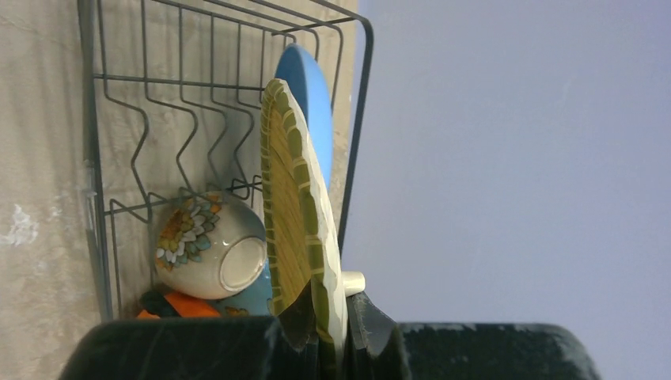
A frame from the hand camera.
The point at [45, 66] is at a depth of 242 mm.
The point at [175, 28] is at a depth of 302 mm.
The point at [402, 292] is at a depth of 604 mm.
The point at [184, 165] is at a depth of 348 mm.
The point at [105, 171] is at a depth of 293 mm.
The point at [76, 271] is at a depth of 298 mm.
